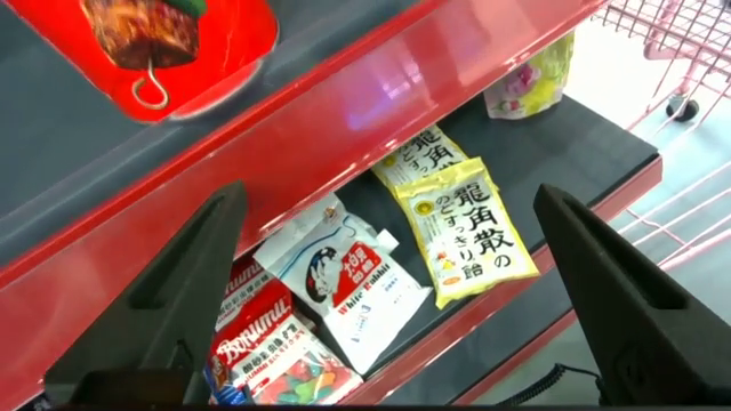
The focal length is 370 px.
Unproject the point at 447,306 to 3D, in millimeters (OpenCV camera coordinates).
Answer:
(107, 122, 490)

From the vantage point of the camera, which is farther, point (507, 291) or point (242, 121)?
point (507, 291)

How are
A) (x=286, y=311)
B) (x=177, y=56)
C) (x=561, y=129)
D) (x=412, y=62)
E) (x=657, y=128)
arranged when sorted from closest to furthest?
(x=177, y=56) → (x=412, y=62) → (x=286, y=311) → (x=561, y=129) → (x=657, y=128)

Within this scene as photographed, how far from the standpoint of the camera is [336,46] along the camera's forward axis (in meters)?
0.132

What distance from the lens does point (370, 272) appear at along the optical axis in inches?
19.62

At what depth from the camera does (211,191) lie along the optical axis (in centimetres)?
12.8

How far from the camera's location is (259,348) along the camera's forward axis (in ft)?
1.588

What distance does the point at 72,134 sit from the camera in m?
0.142

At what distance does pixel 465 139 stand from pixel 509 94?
9.5 cm

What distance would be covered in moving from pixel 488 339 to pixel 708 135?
0.836m

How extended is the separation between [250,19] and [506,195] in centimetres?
50.0

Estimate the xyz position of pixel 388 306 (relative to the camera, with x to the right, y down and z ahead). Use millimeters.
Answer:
(31, 121, 486)

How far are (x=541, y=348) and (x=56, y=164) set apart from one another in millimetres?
942

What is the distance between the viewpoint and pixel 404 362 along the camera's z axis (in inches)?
19.08

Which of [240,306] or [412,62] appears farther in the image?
[240,306]

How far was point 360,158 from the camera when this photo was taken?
0.145 m

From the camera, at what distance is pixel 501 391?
2.865 feet

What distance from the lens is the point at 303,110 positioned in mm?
130

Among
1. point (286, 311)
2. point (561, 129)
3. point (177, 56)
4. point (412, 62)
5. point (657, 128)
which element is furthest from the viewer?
point (657, 128)

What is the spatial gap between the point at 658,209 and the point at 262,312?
100.5 cm

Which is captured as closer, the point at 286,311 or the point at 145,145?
the point at 145,145

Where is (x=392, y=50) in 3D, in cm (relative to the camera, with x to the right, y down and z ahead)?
(1.0, -5.8, 13.5)
